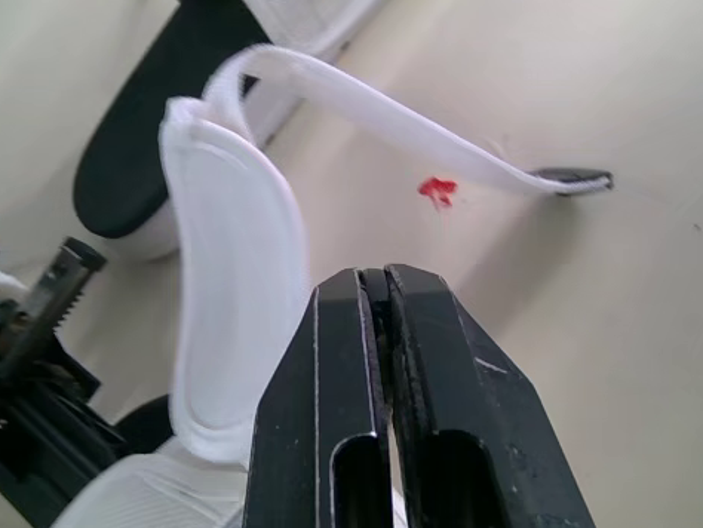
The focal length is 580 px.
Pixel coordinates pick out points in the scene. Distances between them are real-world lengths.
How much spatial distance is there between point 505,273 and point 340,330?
0.089 m

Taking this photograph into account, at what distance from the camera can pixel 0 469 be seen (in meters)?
0.177

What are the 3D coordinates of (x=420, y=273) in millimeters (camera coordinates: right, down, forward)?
(10, 2, 89)

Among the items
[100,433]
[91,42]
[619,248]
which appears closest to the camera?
[619,248]

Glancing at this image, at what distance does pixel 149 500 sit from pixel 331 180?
4.44 inches

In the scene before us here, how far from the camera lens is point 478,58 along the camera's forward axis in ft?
0.601

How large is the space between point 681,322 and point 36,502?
184 millimetres

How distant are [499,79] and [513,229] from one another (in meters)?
0.051

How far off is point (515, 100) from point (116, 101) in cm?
18.3

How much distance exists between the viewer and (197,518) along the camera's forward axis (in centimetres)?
13.0

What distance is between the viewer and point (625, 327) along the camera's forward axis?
135 millimetres

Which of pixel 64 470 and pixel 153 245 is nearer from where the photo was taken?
pixel 64 470

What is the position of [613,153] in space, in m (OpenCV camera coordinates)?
(0.068, -0.028, 0.150)

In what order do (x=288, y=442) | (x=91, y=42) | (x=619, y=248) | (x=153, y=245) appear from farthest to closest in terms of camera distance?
(x=91, y=42) > (x=153, y=245) > (x=619, y=248) > (x=288, y=442)

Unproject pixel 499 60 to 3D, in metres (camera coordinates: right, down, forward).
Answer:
(0.046, -0.063, 0.178)

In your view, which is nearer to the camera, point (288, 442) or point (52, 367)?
point (288, 442)

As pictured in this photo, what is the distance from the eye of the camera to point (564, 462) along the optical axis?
0.206 ft

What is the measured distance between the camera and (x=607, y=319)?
13.8 cm

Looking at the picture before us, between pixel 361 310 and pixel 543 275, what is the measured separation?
8.5 cm

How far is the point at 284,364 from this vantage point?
2.86 inches

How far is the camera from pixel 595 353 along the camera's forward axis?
0.137 m

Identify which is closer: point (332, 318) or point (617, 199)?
point (332, 318)

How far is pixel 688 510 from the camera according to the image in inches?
4.66
